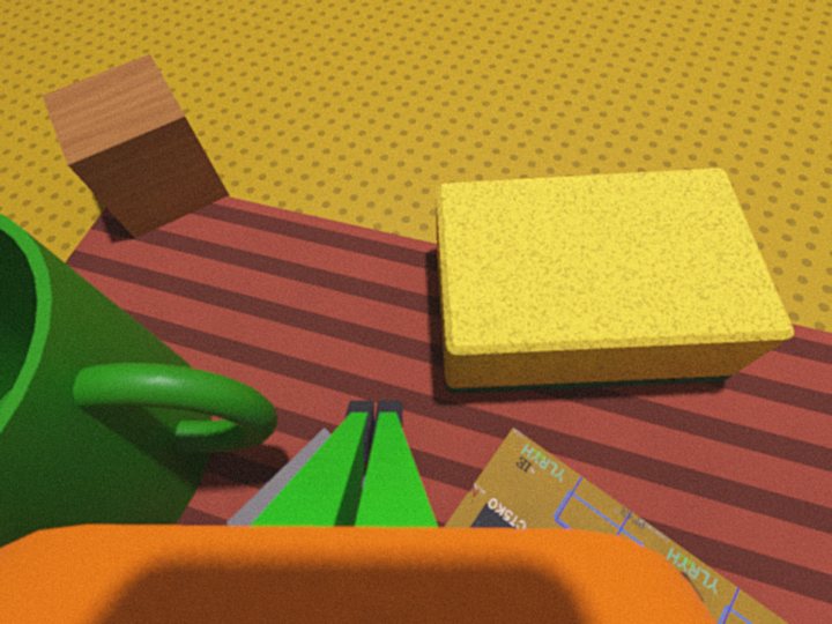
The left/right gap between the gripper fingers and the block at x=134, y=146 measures 9.6 cm to the left.
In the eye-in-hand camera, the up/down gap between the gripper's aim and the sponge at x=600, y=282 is 3.4 cm up.
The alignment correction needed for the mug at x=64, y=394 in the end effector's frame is 6.6 cm to the left and 2.1 cm up.
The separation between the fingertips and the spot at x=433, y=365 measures 4.8 cm.
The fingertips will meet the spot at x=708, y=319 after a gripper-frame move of 9.9 cm to the right, 2.5 cm up and 0.9 cm forward.
